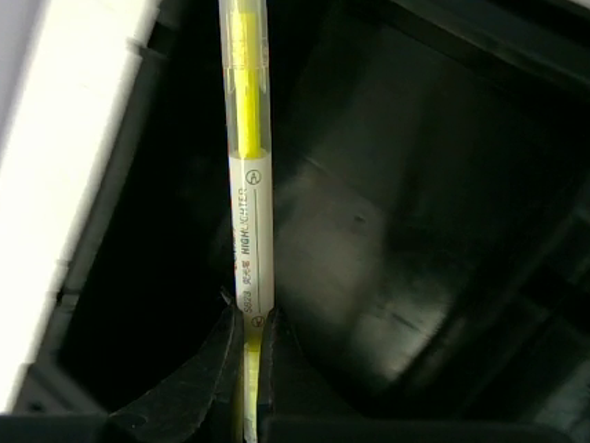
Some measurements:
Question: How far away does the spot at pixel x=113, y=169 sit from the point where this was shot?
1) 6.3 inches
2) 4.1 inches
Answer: 1

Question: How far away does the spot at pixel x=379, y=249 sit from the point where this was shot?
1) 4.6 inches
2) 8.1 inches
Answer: 2

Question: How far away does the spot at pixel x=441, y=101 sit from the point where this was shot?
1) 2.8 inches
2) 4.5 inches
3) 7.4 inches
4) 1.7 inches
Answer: 3

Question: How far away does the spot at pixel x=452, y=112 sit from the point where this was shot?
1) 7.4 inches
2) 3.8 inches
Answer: 1

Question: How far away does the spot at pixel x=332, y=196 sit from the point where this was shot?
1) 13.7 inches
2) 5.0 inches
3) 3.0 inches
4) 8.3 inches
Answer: 4

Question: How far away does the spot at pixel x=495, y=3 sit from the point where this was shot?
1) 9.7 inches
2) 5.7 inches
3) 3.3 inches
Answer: 2

